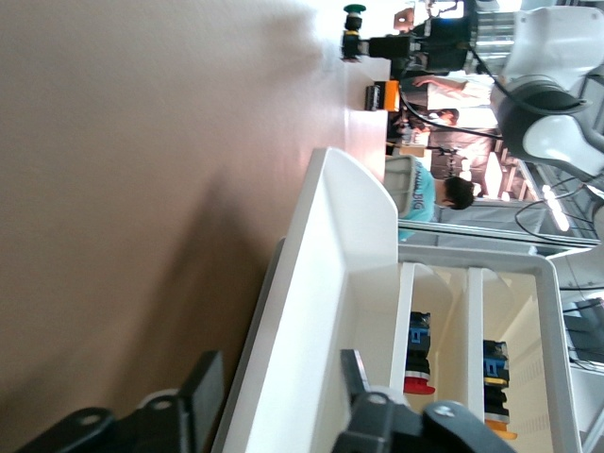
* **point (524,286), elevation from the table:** 27 centimeters
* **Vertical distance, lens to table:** 16 centimeters
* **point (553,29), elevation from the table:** 30 centimeters
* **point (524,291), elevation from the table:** 27 centimeters
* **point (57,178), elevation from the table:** 0 centimeters
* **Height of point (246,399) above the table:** 8 centimeters
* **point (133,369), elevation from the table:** 0 centimeters
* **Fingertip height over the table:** 11 centimeters
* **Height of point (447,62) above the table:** 17 centimeters
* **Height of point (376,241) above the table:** 12 centimeters
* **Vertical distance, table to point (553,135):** 33 centimeters
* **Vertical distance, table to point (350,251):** 9 centimeters
